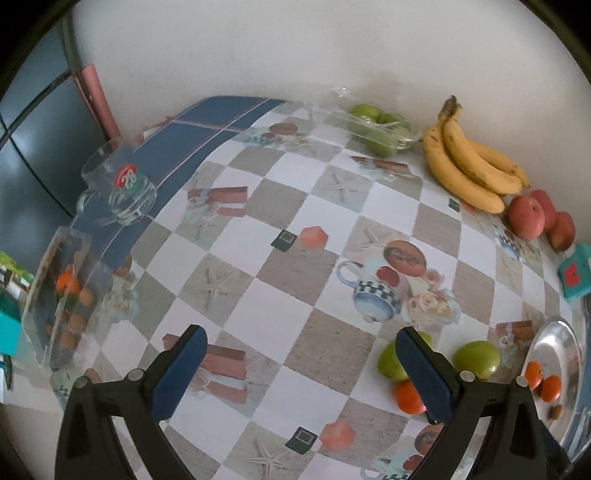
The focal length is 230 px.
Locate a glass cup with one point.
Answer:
[118,185]

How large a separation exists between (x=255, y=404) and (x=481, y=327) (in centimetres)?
24.6

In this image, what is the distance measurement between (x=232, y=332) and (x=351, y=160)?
0.270 meters

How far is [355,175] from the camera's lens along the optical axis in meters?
0.280

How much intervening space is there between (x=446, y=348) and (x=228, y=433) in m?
0.222

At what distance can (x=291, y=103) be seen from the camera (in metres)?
0.398

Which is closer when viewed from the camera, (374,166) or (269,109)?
(374,166)

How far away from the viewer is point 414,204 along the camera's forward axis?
257mm

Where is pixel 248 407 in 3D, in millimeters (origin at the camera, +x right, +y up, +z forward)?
(-45, -128, 165)

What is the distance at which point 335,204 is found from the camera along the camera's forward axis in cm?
25.9

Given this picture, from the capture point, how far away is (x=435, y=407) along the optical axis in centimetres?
6.1

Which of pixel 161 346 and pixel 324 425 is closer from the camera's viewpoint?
pixel 324 425

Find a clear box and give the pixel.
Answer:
(59, 295)

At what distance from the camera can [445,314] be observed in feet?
0.640

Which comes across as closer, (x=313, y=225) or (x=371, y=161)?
(x=313, y=225)

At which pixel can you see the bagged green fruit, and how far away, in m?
(381, 127), 0.260 m

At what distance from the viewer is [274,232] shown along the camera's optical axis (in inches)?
9.65

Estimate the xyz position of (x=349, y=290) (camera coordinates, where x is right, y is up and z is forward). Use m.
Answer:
(0.048, -0.029, 0.213)

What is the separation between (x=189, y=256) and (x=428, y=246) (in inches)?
10.71

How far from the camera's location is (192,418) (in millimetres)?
157
